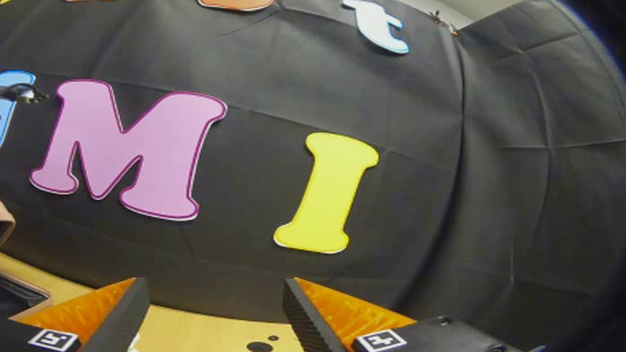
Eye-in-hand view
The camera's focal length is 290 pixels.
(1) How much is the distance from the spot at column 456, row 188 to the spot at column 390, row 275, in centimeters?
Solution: 32.8
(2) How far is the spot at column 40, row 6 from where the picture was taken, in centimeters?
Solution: 32.8
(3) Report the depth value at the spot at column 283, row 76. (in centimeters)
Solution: 57.4
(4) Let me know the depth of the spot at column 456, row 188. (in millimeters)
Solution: 749
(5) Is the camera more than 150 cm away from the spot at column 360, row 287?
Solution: No
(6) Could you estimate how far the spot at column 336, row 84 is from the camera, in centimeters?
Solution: 61.9
